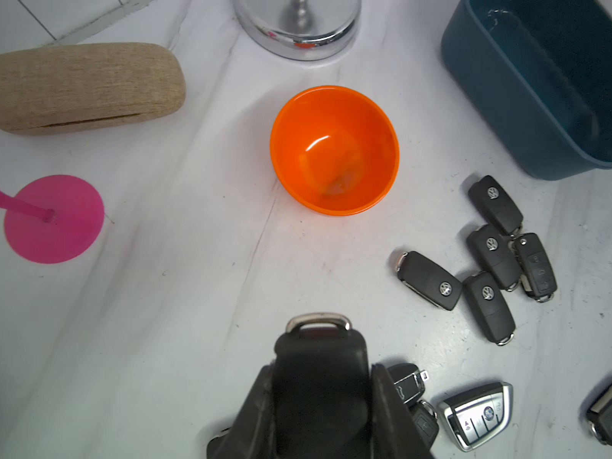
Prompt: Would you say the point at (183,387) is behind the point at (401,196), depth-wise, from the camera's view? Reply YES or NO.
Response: NO

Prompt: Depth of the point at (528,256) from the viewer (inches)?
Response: 10.1

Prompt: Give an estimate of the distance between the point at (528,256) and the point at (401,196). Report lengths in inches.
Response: 5.7

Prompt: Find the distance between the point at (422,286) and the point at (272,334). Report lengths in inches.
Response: 5.8

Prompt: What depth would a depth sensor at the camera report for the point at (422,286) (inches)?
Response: 9.5

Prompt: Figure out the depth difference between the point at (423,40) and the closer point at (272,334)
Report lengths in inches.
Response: 3.1

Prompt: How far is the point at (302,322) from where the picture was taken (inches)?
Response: 3.6

